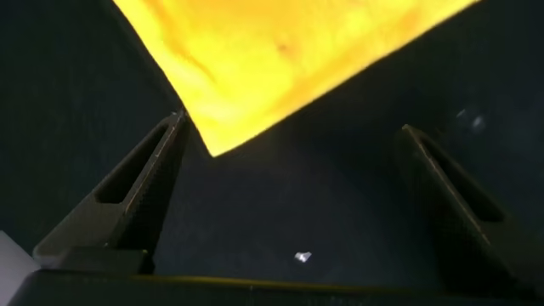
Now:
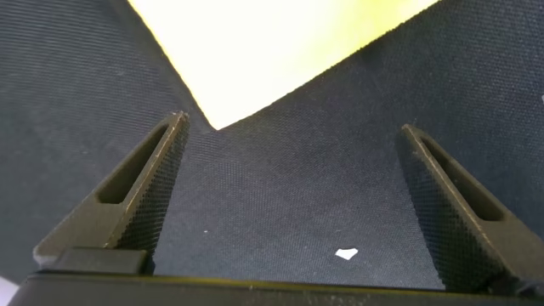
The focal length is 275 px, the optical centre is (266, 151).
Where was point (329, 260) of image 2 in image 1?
[289, 262]
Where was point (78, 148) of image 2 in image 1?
hidden
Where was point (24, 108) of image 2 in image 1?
[102, 145]
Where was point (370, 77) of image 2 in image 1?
[304, 133]
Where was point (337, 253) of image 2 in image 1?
[295, 256]
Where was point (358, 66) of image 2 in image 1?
[296, 127]
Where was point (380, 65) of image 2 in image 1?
[309, 127]
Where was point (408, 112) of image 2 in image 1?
[329, 155]
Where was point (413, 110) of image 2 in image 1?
[332, 153]
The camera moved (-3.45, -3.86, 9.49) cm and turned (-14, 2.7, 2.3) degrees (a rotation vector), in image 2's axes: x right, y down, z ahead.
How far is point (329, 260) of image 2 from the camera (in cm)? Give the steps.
Match in image 1: (289, 262)
Lens distortion: small
Without the rotation = (289, 262) rotated by (14, -2.7, -2.3) degrees = (278, 189)
Disparity in y = 189 - 260 = -71 px
Pixels from centre = 189 - 151 = 38 px
Depth = (focal length * move down - pixels from centre * move ahead) / disparity = (275 * (-3.86) - 38 * 9.49) / (-71) = (-1061.5 - 360.62) / (-71) = -1422.12 / (-71) = 20.0 cm
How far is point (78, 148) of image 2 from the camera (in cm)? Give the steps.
Match in image 1: hidden, so can't triangulate
Depth: about 17.2 cm
